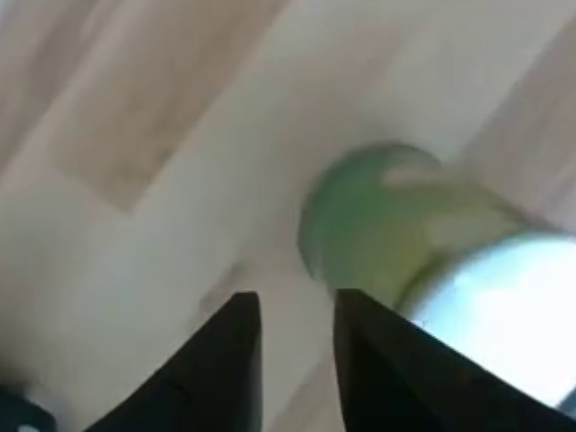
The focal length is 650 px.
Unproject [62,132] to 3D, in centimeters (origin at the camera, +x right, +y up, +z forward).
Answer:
(-7.9, 2.9, 21.9)

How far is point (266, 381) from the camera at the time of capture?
0.271 m

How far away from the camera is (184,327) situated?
0.836 ft

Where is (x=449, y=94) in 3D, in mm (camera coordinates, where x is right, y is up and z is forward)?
(60, 45, 246)

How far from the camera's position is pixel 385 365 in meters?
0.078

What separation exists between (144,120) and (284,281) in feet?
0.275

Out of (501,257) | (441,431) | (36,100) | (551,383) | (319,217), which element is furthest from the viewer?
(319,217)

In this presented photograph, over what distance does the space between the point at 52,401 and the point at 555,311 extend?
0.189 meters

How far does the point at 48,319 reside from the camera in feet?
0.790

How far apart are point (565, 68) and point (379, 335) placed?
20.3 centimetres

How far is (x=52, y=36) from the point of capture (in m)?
0.208

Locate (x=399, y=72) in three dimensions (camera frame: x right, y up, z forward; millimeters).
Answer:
(40, 52, 239)

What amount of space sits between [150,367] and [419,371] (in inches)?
7.85

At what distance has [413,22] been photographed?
23.4cm

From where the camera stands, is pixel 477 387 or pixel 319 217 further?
pixel 319 217

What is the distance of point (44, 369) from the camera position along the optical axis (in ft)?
0.811

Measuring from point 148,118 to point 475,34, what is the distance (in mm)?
123

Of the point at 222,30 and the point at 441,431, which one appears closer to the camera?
the point at 441,431

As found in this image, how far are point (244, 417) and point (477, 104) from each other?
0.208 m

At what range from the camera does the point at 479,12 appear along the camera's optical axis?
0.779 feet

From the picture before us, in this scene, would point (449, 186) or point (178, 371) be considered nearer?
point (178, 371)

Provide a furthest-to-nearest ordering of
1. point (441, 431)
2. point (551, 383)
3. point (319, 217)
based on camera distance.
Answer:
point (319, 217) > point (551, 383) > point (441, 431)

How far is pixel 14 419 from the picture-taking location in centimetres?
22.5
